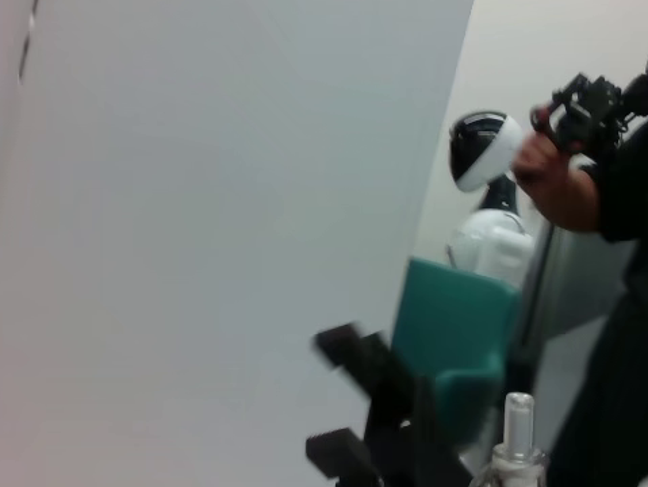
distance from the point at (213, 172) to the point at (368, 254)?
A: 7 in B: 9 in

A

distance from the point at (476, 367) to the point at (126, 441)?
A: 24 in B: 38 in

B

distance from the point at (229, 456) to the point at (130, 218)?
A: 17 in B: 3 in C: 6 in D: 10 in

D

